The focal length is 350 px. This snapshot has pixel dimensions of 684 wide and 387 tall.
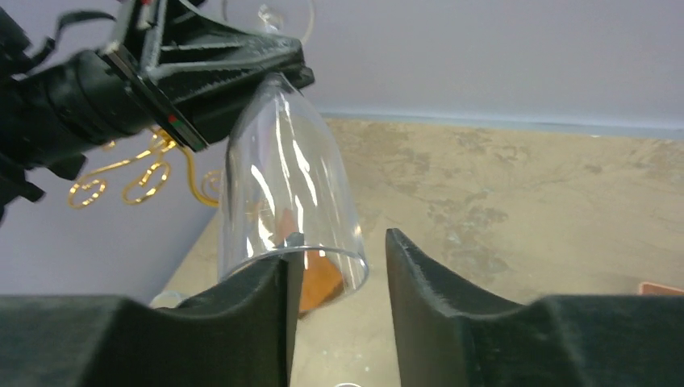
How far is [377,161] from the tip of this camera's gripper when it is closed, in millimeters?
574

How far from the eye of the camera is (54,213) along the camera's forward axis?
0.588 metres

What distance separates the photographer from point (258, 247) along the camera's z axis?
0.409 feet

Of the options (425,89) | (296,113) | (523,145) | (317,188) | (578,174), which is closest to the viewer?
(317,188)

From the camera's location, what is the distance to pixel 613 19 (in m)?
0.454

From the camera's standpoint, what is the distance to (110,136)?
0.767 ft

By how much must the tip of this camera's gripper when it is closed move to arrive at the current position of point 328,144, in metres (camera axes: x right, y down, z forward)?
(-0.008, -0.041, 0.015)

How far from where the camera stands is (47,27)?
1.777 feet

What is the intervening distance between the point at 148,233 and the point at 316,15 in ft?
1.817

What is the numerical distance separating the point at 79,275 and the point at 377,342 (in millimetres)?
553

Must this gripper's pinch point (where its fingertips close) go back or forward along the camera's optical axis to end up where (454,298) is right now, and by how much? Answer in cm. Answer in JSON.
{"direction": "back", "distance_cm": 7.4}

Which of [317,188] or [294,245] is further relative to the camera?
[317,188]

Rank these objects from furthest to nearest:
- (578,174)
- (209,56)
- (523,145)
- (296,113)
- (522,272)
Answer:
(523,145) > (578,174) > (522,272) > (209,56) > (296,113)

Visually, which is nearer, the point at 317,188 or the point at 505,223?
the point at 317,188

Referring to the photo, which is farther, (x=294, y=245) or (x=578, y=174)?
(x=578, y=174)

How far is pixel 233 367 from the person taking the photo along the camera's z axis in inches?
2.37

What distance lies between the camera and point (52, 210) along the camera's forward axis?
585 millimetres

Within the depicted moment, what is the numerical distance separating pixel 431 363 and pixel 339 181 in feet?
0.319

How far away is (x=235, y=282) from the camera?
0.289ft

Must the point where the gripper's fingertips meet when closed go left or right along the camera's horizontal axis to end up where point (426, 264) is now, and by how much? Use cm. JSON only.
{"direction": "right", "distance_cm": 2.4}

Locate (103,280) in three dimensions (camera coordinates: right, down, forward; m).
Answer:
(-0.473, 0.156, 0.670)

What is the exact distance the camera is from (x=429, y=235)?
0.575m

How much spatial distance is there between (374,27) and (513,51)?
0.779 feet

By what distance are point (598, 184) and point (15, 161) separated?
65.9 centimetres

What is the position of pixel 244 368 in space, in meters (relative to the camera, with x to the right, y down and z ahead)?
(-0.019, 0.031, 0.064)

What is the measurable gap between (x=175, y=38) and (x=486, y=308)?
232mm

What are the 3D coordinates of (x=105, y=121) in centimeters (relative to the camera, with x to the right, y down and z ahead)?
(-15.7, -5.0, 22.3)
